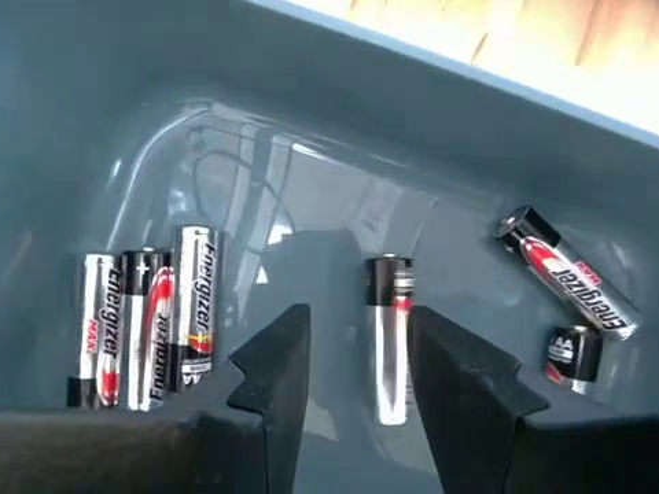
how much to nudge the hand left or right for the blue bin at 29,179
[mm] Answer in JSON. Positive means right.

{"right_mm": -83}

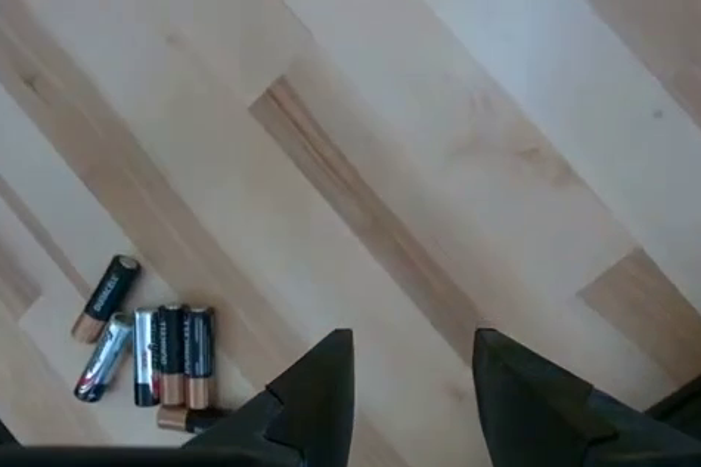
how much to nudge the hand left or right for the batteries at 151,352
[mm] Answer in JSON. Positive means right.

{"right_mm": -115}

